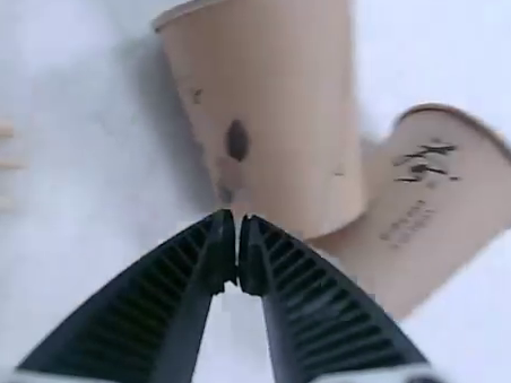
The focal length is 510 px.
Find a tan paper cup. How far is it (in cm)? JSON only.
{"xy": [260, 49], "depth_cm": 16.4}
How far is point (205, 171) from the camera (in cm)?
22.2
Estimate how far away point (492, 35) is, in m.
0.360
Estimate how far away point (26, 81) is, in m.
0.185
